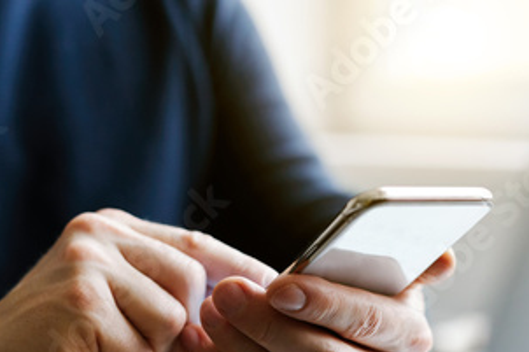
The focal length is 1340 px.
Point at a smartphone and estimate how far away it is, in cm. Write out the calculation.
Location: (393, 235)
Edges: (284, 272), (491, 197)
Apparent span = √((491 − 284)² + (272 − 197)²) = 220 px
Real span ≈ 9.3 cm
Distance from the camera = focal length × real span / apparent span = 1340 × 9.3 / 220 = 56.6 cm
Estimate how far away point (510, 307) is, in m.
0.406
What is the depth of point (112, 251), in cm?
64.8
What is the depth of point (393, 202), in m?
0.525
